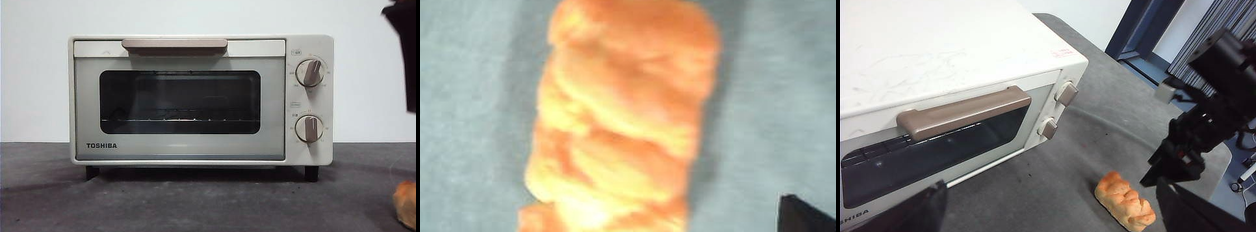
If you want to line up with the bread at (616, 144), is it a left or a right move?
(1) right
(2) left
Answer: 1
Approach-axis distance from fingertips to the bread at (616, 144), please.
(1) 9.6cm
(2) 6.2cm
Answer: 2
